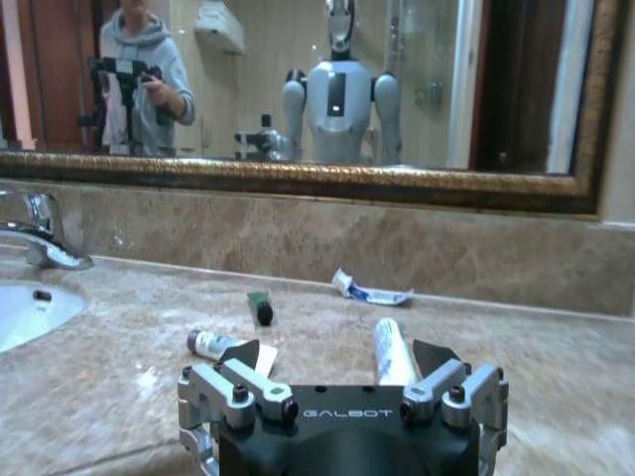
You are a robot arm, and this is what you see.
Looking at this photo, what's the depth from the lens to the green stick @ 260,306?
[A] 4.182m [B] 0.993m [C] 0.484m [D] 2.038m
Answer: C
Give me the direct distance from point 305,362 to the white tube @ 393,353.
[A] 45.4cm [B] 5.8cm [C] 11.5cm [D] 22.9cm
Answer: C
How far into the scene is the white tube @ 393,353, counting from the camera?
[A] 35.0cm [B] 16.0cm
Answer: A
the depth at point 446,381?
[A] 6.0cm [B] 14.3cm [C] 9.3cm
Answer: B
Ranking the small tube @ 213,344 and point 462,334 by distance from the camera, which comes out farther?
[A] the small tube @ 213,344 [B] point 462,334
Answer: B
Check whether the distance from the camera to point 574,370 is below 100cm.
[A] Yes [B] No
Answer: A
